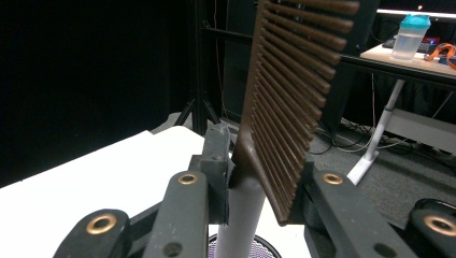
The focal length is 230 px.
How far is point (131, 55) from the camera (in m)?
1.15
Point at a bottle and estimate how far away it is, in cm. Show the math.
Position in the image: (410, 34)
Opposite edges: (399, 31), (420, 42)
Apparent size = √((420 − 399)² + (42 − 31)²) = 24 px
True size ≈ 8.4 cm
Distance = focal length × true size ÷ apparent size = 230 × 8.4 ÷ 24 = 80.5 cm
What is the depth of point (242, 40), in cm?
110.9
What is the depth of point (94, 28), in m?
0.96
